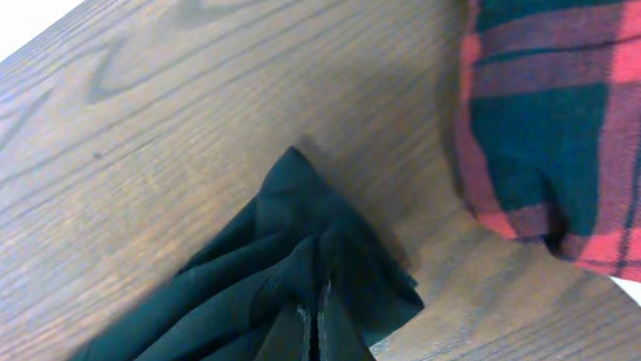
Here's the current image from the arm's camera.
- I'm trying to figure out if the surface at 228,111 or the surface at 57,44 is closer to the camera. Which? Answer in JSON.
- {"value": "surface at 228,111"}
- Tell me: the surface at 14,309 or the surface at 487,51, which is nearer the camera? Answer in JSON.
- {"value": "surface at 487,51"}
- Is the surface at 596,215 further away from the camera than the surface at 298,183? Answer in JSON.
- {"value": false}
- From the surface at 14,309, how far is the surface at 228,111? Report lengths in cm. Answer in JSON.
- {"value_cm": 20.4}
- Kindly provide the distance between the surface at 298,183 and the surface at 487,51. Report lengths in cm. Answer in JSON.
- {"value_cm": 11.1}
